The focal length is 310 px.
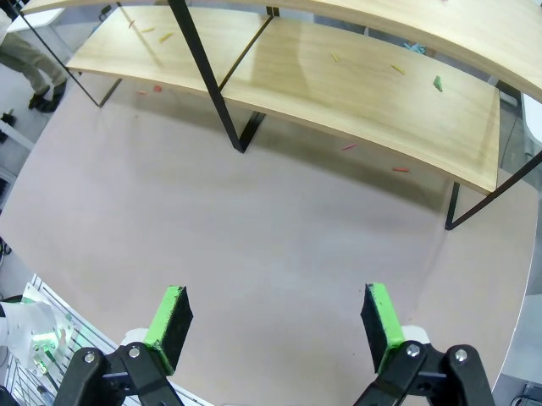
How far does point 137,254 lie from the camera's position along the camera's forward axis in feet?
1.710

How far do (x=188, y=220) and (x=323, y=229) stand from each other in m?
0.233

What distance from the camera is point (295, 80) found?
0.398 m

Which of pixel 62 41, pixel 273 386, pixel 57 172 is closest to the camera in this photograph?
pixel 273 386

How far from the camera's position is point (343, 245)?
481 millimetres

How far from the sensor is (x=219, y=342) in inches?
18.01

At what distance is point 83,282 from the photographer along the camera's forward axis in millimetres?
518

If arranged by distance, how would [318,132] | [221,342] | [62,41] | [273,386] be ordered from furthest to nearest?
[62,41] > [318,132] > [221,342] > [273,386]

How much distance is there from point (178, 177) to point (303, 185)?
23.4 centimetres

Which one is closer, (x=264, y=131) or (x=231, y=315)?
(x=231, y=315)

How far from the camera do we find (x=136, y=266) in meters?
0.514

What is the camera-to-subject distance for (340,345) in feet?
1.423

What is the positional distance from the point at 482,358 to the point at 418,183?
1.087 ft

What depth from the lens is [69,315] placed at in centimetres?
64.2

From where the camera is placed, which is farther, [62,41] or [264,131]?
[62,41]

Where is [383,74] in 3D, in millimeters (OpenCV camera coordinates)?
(158, -190, 387)

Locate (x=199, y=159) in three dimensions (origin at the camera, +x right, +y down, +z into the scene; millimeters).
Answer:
(-136, -93, 563)

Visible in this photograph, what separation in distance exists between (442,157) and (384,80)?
0.135 metres

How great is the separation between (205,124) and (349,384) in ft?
1.764

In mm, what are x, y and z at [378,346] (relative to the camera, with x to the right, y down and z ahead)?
(39, 50, 99)

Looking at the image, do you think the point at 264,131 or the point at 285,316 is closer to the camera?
the point at 285,316

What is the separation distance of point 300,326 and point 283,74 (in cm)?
37.8

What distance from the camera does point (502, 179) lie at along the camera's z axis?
0.471 metres
